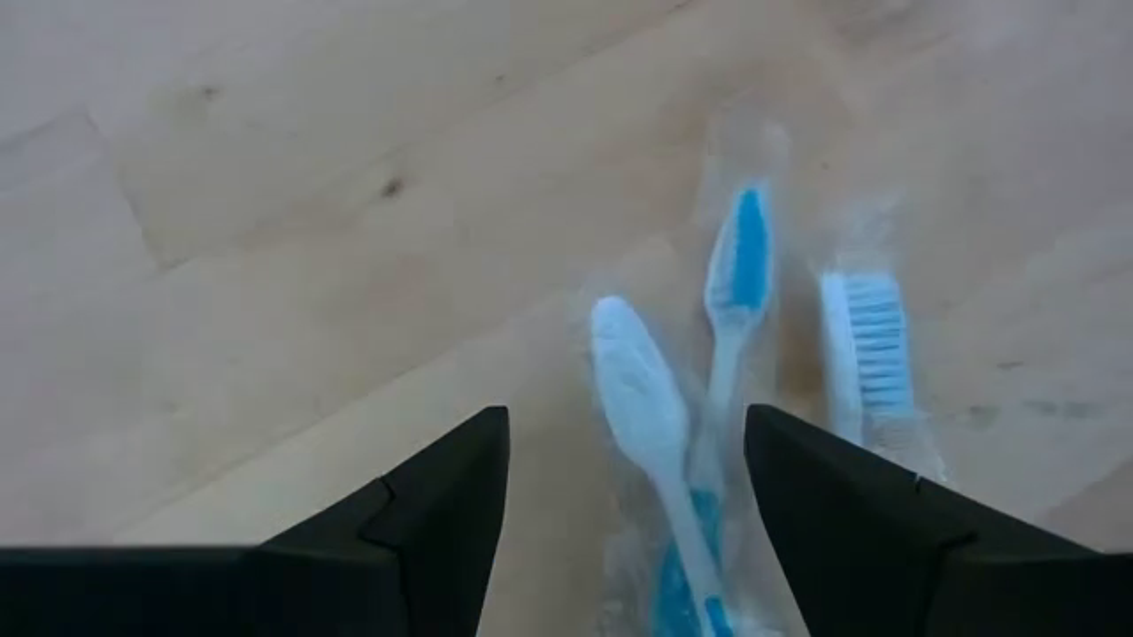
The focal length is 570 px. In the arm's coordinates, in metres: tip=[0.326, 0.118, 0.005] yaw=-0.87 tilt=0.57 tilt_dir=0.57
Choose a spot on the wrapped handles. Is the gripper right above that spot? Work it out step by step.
Wrapped handles: at (670, 475)
Spot straight below the gripper: (618, 425)
Error right in the picture ~ 0.010 m
Error up in the picture ~ -0.010 m
Picture right, in the arm's axes = (cos(yaw), sin(yaw)) = (cos(-0.87), sin(-0.87)) = (0.645, -0.764)
Picture up, in the arm's axes = (-sin(yaw), cos(yaw)) = (0.764, 0.645)
Move = error right * picture right + error up * picture up = 0.010 * (0.645, -0.764) + (-0.010) * (0.764, 0.645) = (-0.001, -0.014) m
Goal = tip + move = (0.326, 0.118) + (-0.001, -0.014) = (0.325, 0.104) m
Distance to move = sqrt((-0.001)**2 + (-0.014)**2) = 0.014 m
Lined up (within 0.02 m)? 0.014 < 0.02, so yes
